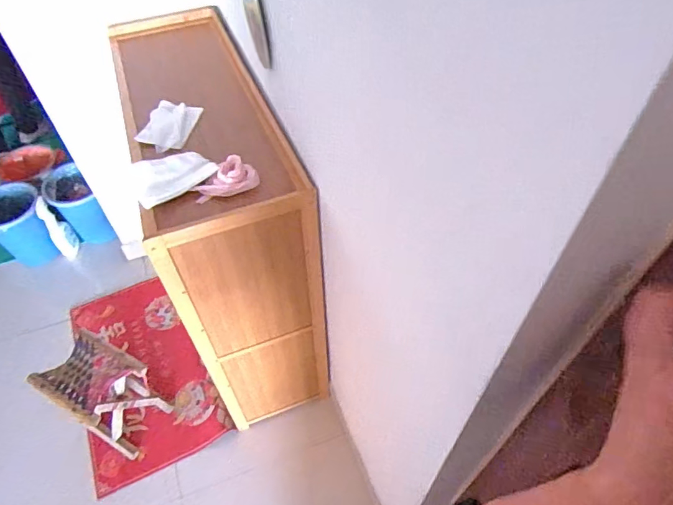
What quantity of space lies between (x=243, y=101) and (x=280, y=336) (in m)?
0.576

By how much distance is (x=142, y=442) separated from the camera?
1.401 meters

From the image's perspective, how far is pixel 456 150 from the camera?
1.034 m

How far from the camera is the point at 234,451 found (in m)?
1.411

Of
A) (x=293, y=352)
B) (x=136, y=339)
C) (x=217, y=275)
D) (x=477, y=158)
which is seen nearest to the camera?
(x=217, y=275)

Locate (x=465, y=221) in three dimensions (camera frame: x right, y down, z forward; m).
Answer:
(0.307, -0.074, 1.098)

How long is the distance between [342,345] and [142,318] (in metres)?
0.896

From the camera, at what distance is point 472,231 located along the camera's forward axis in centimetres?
109.7

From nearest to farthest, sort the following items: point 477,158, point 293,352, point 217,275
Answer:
point 217,275
point 477,158
point 293,352

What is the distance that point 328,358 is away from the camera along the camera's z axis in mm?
1307

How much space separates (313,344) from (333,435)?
1.256 ft

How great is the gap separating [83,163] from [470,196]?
4.172 ft

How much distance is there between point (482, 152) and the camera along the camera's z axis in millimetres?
1032

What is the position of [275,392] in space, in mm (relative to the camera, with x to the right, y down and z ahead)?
(-185, 424, 1353)

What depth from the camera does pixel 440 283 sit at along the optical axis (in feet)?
3.757

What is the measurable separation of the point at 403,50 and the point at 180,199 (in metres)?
0.543

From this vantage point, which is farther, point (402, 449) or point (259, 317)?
point (402, 449)

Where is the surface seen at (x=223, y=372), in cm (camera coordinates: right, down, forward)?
(-29.4, 31.4, 116.4)

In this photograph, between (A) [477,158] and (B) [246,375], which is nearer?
(A) [477,158]

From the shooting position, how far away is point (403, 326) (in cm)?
119.6

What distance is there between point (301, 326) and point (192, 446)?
0.632 metres

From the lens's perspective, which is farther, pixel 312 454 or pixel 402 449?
pixel 312 454

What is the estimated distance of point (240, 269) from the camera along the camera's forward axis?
0.911 m
